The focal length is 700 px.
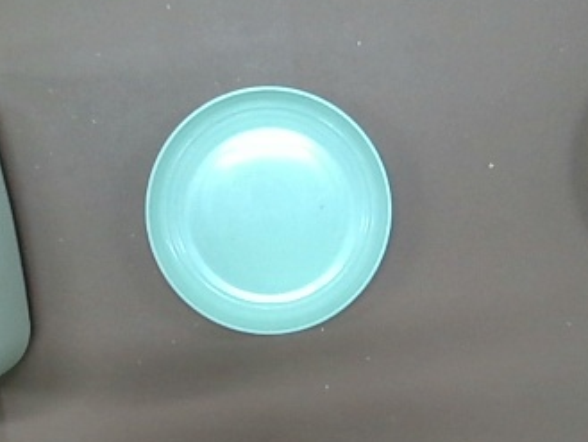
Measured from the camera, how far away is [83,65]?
57.6 cm

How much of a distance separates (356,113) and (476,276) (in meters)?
0.172

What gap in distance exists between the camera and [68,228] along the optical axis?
58.3 cm

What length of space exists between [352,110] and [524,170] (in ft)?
0.502

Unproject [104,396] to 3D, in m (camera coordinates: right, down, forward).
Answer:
(-0.167, 0.154, 0.593)

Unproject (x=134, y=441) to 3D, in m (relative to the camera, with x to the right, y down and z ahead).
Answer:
(-0.142, 0.196, 0.596)

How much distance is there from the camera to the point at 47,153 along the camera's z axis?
57.9 cm

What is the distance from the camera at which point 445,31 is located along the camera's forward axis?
58.5 centimetres

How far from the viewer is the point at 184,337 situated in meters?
0.592

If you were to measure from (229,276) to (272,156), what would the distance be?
0.346 ft

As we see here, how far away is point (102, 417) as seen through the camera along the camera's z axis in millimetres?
594

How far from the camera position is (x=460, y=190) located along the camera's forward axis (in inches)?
23.33

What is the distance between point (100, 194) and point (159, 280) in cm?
8.7

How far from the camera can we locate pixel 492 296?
599 millimetres

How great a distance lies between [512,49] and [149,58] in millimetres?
295

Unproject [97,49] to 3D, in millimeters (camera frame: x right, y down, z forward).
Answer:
(-160, -138, 576)

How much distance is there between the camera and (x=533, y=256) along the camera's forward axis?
1.961 ft

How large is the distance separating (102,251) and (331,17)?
0.269m
